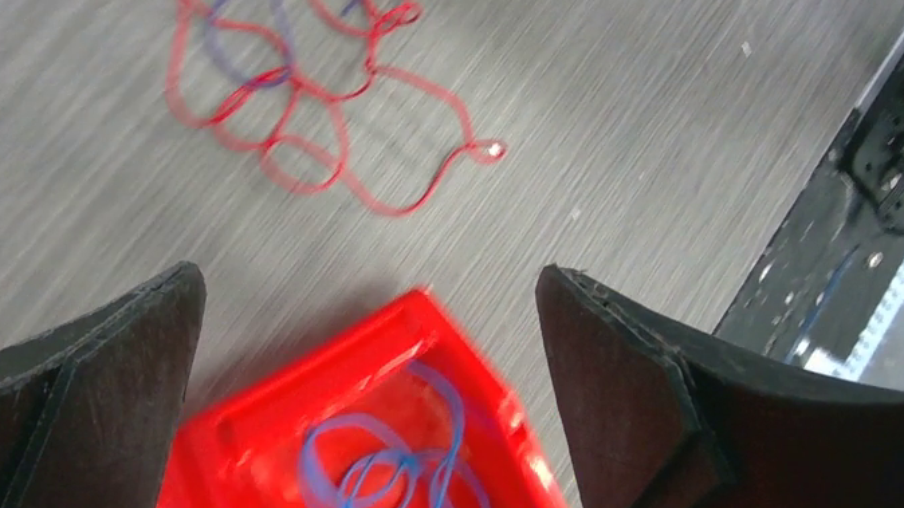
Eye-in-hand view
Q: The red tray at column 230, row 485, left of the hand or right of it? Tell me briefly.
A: Left, that's it.
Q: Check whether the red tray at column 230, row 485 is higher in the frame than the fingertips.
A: No.
